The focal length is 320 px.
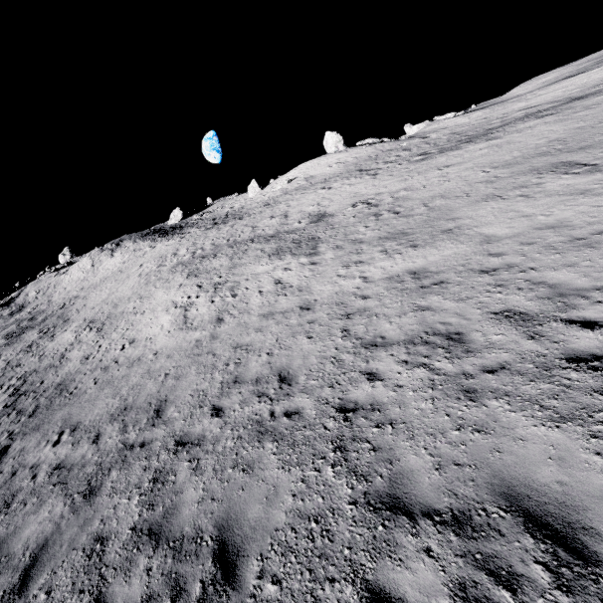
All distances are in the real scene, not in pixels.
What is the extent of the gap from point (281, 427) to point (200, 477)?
180 centimetres

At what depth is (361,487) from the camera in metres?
4.78

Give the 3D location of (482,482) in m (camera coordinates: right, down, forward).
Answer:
(2.34, 2.34, 4.16)

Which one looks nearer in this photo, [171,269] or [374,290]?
[374,290]

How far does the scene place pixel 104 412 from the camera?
1075 cm

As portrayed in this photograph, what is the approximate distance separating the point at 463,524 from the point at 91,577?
5.74 m

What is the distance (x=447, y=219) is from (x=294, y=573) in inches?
520

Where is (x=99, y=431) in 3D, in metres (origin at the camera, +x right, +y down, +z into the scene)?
(-6.16, 3.94, 9.75)

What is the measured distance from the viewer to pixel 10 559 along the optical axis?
6.24 meters

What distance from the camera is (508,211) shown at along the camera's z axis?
38.3ft

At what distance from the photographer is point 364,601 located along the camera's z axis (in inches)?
139

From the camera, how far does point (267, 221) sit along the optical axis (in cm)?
2949

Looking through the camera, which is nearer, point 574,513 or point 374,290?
point 574,513

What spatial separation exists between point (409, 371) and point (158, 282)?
2439 centimetres

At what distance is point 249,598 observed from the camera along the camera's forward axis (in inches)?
158

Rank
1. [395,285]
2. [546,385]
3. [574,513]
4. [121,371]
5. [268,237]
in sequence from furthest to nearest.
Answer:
[268,237]
[121,371]
[395,285]
[546,385]
[574,513]

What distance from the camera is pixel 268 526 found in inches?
188

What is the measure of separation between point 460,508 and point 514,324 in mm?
4209

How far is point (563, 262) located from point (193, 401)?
1040 cm

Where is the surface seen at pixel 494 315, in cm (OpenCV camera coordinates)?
(434, 32, 717)

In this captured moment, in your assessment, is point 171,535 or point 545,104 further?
point 545,104

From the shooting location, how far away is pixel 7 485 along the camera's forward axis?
29.3 ft

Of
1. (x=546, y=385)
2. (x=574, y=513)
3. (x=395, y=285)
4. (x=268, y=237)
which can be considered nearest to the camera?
(x=574, y=513)
